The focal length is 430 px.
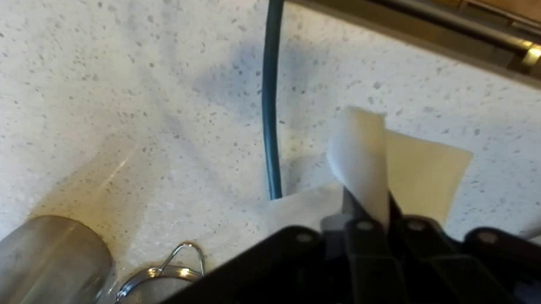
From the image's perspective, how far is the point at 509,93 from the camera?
0.265m

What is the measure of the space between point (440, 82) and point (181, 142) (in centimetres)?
17.2

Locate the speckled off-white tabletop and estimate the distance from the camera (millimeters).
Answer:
[80,82], 283 millimeters

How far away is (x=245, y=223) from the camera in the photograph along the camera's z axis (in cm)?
32.6

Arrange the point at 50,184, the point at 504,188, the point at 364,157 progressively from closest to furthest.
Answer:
the point at 364,157 < the point at 504,188 < the point at 50,184

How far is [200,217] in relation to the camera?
32.8cm

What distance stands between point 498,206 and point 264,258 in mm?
254

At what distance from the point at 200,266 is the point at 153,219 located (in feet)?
0.181

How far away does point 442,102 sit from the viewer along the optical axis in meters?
0.271

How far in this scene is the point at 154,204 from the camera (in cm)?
32.5

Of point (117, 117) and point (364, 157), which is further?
point (117, 117)

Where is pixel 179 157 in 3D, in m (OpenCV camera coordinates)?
(-0.063, 0.004, 0.305)

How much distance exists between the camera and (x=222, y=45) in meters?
0.265

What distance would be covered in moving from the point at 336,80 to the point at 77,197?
209 millimetres

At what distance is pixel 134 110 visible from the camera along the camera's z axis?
0.290m

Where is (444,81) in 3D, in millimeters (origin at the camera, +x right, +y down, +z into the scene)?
(107, -43, 265)

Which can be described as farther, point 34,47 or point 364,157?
point 34,47

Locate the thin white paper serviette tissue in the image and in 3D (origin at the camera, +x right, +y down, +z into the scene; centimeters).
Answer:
(356, 146), at (3.1, -0.2, 15.6)

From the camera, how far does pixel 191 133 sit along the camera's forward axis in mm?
295
